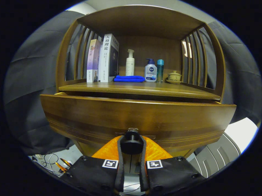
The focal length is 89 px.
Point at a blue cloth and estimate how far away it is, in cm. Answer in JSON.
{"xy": [129, 78], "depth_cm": 37.6}
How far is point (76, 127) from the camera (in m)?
0.162
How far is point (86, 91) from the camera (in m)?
0.222
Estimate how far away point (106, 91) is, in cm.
21.2
